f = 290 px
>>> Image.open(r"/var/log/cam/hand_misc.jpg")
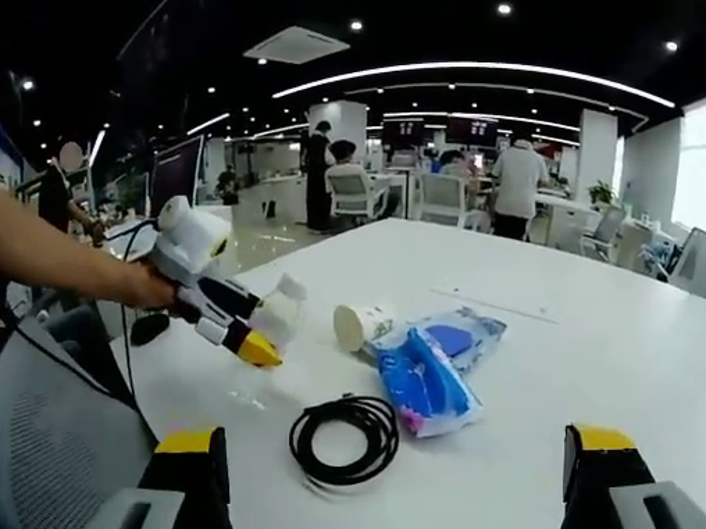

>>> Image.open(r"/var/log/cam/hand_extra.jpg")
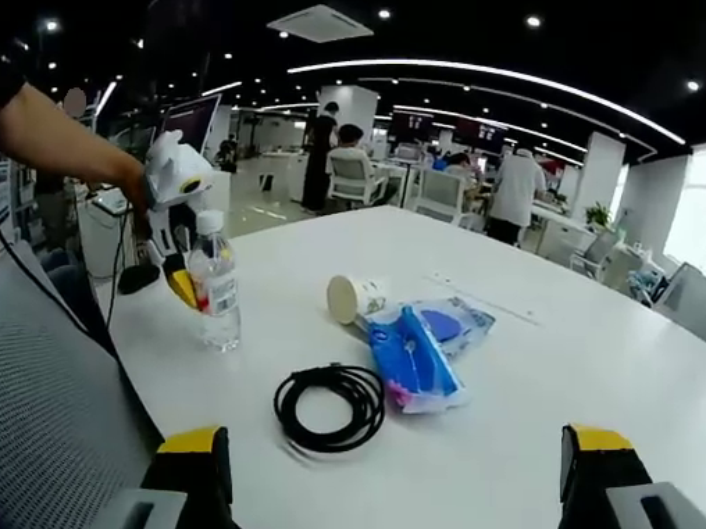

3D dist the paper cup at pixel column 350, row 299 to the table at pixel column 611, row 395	18 in
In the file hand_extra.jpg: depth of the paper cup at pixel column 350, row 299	16 in
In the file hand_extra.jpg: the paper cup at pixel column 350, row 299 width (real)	2 in
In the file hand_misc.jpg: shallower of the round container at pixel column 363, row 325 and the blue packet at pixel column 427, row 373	The blue packet
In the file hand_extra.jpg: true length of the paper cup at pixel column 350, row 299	4 in
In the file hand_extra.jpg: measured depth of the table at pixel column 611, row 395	15 in
